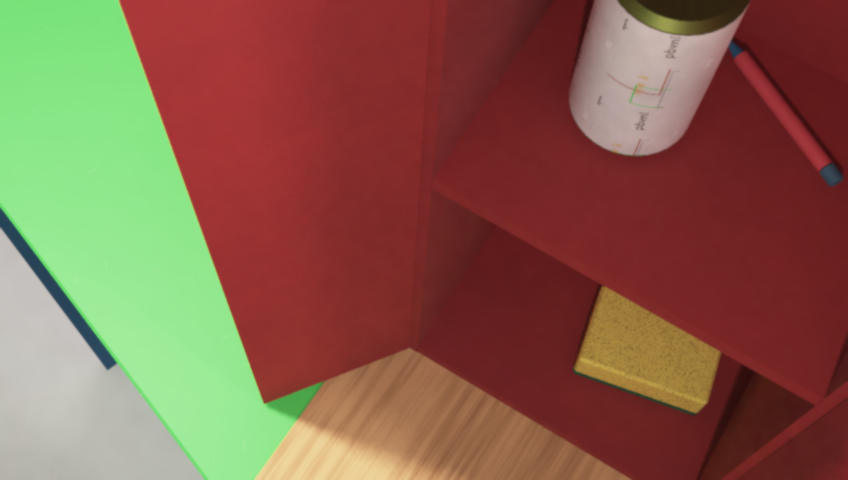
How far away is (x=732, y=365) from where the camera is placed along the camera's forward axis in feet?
2.83

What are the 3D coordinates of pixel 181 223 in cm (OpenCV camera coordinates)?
(-18.9, -1.3, 90.9)

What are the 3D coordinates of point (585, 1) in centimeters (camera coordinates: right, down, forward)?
(9.0, -13.3, 64.9)

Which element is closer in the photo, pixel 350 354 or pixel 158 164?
pixel 350 354

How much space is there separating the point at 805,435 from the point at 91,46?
0.66 m

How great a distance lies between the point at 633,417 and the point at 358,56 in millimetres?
458

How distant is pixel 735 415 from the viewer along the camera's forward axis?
2.730 ft

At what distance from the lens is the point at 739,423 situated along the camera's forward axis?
79.1 cm

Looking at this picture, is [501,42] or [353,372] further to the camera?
[353,372]

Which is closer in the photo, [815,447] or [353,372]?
[815,447]

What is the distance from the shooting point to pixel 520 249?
89.4 cm

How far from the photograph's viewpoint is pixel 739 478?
714mm

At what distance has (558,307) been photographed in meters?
0.88

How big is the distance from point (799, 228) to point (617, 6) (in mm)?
169

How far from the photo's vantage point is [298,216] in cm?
58.9

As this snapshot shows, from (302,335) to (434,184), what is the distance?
0.19 metres

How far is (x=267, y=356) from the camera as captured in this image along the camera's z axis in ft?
2.49
